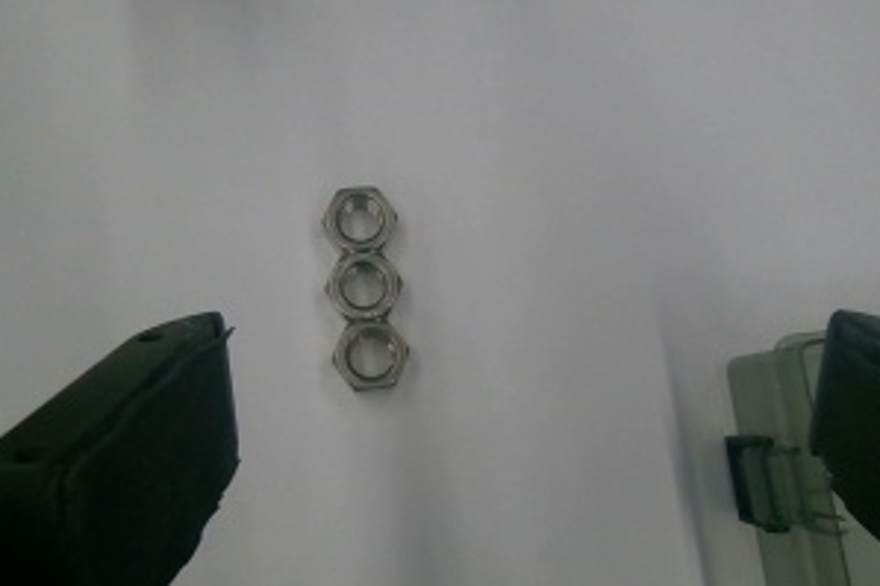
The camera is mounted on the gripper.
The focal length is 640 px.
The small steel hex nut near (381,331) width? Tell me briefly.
The real-world width of the small steel hex nut near (381,331) is close to 2.3 centimetres.
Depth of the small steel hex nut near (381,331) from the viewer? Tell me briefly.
Measured from the camera, the small steel hex nut near (381,331) is 20.1 centimetres away.
